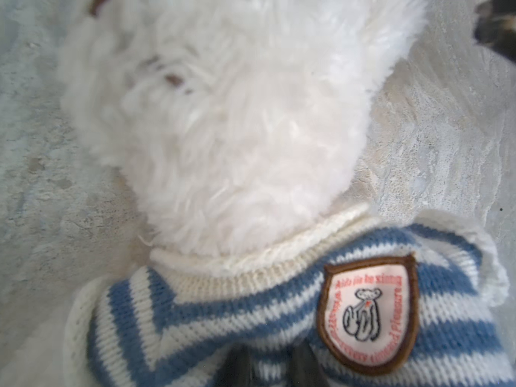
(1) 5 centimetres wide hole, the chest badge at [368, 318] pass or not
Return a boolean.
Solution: True
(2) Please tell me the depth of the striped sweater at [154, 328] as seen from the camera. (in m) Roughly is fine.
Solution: Approximately 0.08 metres.
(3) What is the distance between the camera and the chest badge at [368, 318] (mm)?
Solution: I'd estimate 80 millimetres.
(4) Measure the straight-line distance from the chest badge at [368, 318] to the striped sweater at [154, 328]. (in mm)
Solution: About 70 millimetres, straight-line.
